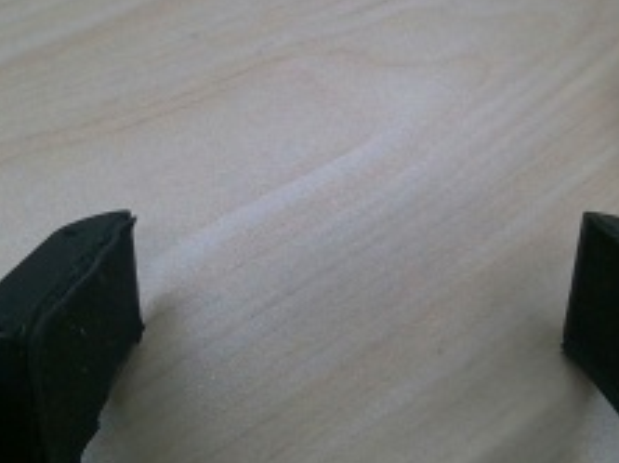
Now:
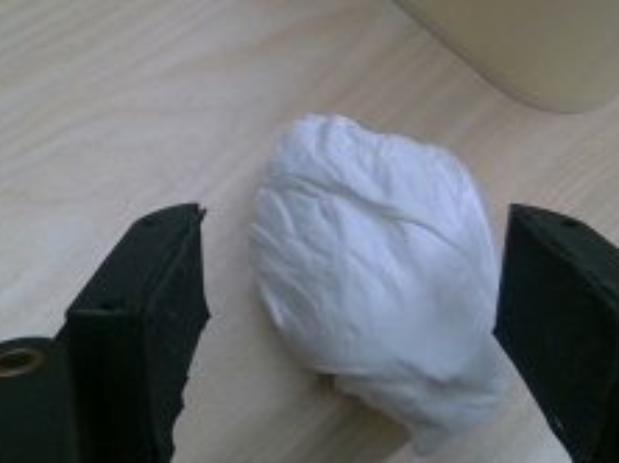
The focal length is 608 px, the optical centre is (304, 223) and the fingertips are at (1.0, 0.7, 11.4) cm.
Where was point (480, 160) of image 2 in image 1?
out of view
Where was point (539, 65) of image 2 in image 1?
out of view
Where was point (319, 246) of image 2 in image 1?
out of view
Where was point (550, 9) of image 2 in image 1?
out of view
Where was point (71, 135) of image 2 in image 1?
[410, 0]
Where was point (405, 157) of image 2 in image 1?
out of view
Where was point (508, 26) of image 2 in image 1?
out of view
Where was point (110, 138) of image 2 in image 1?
[455, 7]
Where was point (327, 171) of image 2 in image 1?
out of view
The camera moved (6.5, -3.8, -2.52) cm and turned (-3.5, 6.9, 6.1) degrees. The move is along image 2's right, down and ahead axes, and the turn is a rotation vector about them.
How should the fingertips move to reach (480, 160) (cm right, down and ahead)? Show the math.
Same point in image 1: out of view, so can't triangulate
Depth ≈ 16.9 cm
Right of the camera = (x − centre x) × depth / focal length = (480 − 304) × 16.9 / 608 = 4.9 cm
Down from the camera = (y − centre y) × depth / focal length = (160 − 223) × 16.9 / 608 = -1.8 cm
From the fingertips = (right, down, depth) − fingertips = (4.9, -1.8, 16.9) − (1.0, 0.7, 11.4) = (3.9, -2.5, 5.5) cm
Between the fingers? no
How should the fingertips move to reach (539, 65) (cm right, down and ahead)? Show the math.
Same point in image 1: out of view, so can't triangulate
Depth ≈ 16.5 cm
Right of the camera = (x − centre x) × depth / focal length = (539 − 304) × 16.5 / 608 = 6.4 cm
Down from the camera = (y − centre y) × depth / focal length = (65 − 223) × 16.5 / 608 = -4.3 cm
From the fingertips = (right, down, depth) − fingertips = (6.4, -4.3, 16.5) − (1.0, 0.7, 11.4) = (5.4, -5.0, 5.1) cm
Between the fingers? no
